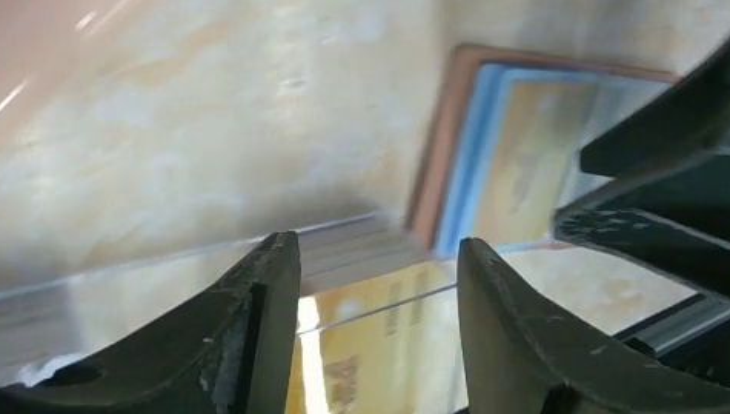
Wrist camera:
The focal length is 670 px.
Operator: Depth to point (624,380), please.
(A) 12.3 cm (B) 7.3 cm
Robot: B
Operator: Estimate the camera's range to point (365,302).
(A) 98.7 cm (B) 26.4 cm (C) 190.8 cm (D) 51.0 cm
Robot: B
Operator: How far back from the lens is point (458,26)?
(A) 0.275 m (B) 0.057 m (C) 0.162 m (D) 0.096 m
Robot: A
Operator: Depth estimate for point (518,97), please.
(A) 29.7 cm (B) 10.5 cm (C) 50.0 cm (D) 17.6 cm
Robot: A
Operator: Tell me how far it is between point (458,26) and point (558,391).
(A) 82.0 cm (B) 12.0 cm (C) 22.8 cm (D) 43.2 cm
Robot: C
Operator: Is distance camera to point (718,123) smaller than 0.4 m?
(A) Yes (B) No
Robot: A
